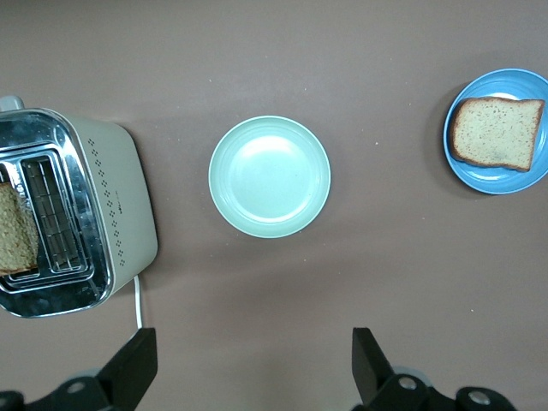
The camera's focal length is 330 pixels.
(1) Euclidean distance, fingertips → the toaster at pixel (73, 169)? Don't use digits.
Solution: Thirty-three centimetres.
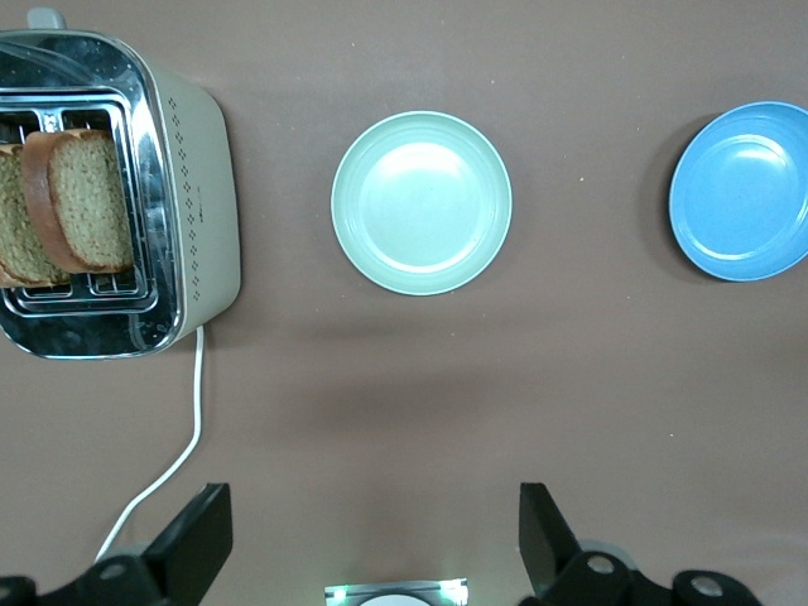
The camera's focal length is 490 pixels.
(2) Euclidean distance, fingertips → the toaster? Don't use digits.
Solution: Thirty-eight centimetres.
